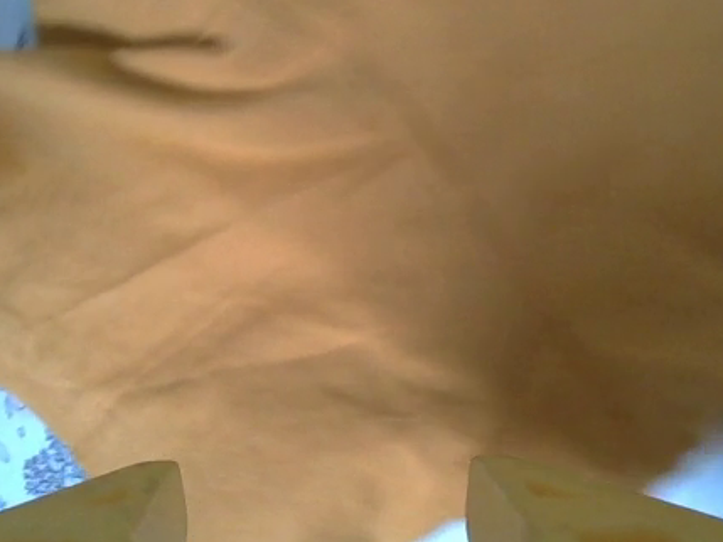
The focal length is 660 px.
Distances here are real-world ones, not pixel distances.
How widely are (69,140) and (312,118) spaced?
73 mm

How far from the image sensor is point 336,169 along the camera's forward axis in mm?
146

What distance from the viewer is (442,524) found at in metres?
0.144

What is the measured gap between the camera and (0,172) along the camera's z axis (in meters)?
0.189

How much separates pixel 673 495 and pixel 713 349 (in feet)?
0.093

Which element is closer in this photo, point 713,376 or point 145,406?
point 713,376

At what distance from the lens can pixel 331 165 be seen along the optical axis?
0.479 feet

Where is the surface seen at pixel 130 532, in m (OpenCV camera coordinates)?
(-0.025, 0.028, 0.071)

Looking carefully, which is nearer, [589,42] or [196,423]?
[589,42]

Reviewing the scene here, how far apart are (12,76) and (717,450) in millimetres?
181

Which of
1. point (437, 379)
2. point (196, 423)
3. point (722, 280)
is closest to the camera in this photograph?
point (722, 280)

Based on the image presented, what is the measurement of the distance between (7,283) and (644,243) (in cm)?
17.9

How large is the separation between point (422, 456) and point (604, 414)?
3.9cm

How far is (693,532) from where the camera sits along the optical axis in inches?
2.83

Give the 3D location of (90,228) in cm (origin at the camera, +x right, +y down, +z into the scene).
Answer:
(-7.7, -1.2, 18.1)

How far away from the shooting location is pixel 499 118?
0.129 meters

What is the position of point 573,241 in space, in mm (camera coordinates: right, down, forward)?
(39, -6, 124)

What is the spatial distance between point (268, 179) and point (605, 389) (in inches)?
3.32

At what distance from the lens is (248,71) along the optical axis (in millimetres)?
153

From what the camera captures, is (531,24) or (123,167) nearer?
(531,24)

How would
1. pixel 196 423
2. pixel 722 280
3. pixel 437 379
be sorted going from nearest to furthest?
pixel 722 280 < pixel 437 379 < pixel 196 423

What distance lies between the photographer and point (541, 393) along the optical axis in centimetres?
13.0

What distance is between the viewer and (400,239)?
5.53 inches
